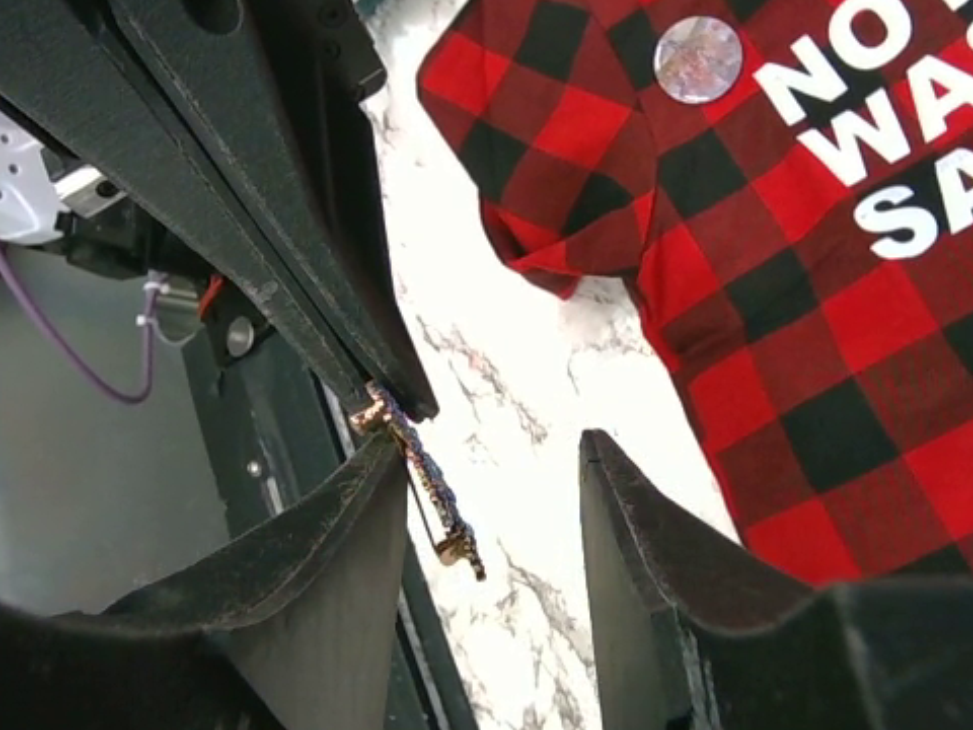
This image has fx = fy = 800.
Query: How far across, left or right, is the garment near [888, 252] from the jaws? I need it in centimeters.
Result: 16.2 cm right, more or less.
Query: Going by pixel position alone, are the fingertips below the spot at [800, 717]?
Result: No.
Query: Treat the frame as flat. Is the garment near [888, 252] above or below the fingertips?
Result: The garment near [888, 252] appears above the fingertips in the frame.
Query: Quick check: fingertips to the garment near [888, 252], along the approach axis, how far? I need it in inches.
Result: That'd be 6.5 in.
